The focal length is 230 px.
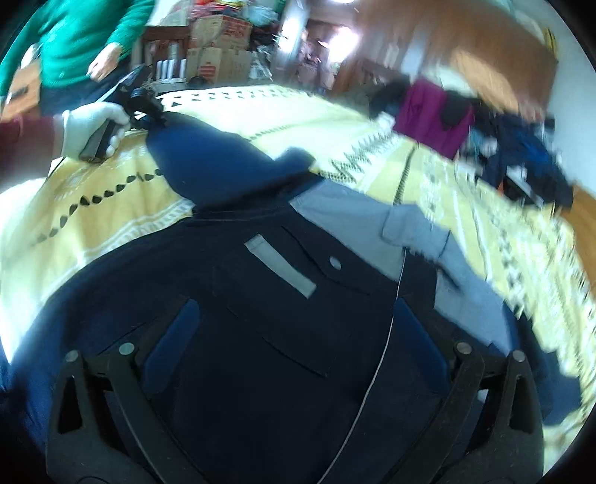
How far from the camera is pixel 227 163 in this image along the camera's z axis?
29.3cm

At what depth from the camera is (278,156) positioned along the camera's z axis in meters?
0.36

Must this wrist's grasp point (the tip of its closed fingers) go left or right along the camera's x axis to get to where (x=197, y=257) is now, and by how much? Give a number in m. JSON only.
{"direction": "left", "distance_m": 0.075}

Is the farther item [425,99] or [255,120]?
[425,99]

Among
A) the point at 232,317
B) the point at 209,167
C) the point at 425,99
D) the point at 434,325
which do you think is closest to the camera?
the point at 434,325

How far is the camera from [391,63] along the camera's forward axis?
4.671 ft

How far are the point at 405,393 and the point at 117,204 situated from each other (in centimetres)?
31.1

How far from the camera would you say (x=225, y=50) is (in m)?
1.22

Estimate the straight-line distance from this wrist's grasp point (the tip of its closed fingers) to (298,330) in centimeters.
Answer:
3.9

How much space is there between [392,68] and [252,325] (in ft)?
7.28

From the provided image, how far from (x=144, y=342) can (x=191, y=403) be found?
0.220 feet

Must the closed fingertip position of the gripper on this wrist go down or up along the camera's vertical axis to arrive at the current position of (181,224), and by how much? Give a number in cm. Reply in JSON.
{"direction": "up", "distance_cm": 5.0}

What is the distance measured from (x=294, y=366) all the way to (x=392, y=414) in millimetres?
83

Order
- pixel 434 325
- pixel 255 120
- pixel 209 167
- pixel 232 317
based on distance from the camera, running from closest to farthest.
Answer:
pixel 434 325 < pixel 232 317 < pixel 209 167 < pixel 255 120

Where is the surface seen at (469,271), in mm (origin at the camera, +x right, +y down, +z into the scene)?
(271, 48, 275)

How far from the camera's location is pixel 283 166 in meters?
0.31

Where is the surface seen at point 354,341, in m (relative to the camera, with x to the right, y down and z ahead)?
(0.048, 0.078, 0.160)

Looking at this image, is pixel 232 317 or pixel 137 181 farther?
pixel 137 181

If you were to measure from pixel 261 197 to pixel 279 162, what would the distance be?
10.1 centimetres

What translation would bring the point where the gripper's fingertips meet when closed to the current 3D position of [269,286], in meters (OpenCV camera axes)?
(-0.019, -0.001, 0.046)

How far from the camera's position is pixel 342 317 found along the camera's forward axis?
0.17 meters

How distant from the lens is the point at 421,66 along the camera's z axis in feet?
4.27

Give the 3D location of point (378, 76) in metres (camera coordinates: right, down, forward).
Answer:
(0.746, -1.429, 1.531)

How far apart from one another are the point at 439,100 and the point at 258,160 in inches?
55.86

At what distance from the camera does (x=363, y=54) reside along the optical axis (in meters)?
1.50

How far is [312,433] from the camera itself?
0.10 metres

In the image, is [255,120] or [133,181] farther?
[255,120]
